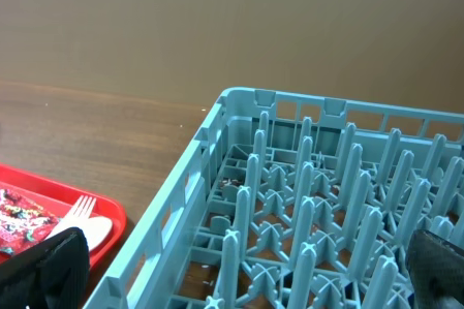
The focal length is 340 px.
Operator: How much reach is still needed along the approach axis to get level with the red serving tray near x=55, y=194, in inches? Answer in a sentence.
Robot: Measured along the approach axis, the fingertips are short of the red serving tray near x=55, y=194 by 9.2 inches.
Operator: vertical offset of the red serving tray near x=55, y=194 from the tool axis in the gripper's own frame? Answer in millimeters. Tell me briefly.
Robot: It's 160 millimeters down in the gripper's frame.
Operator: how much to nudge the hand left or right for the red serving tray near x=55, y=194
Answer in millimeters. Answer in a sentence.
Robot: Compared with the fingertips, the red serving tray near x=55, y=194 sits off to the side by 219 millimeters left.
